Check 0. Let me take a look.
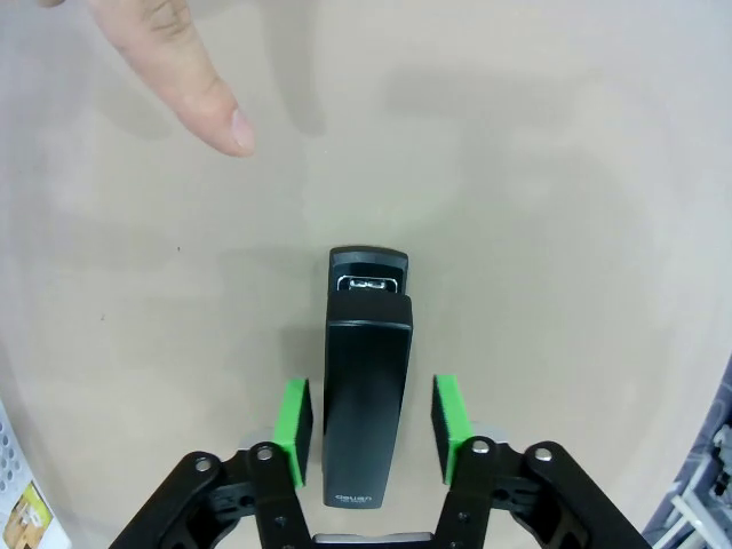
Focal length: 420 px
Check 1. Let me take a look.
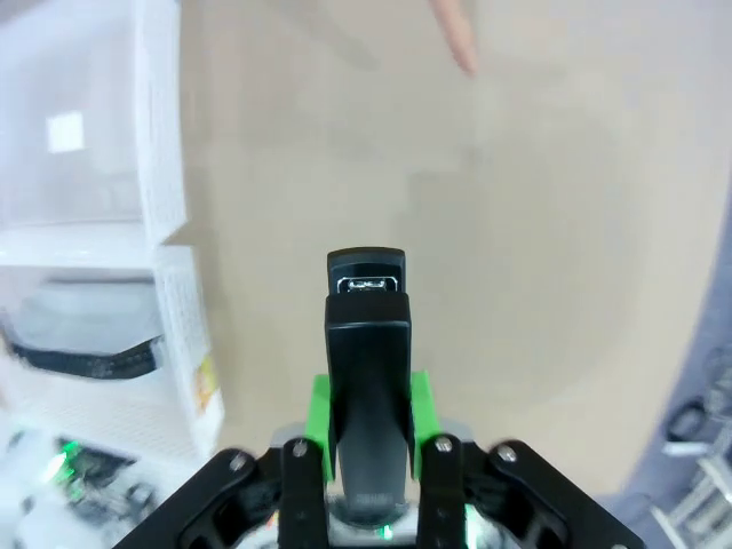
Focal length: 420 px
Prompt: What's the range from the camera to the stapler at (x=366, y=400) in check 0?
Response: Approximately 13.7 cm.

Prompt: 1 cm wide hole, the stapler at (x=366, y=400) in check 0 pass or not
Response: Nope.

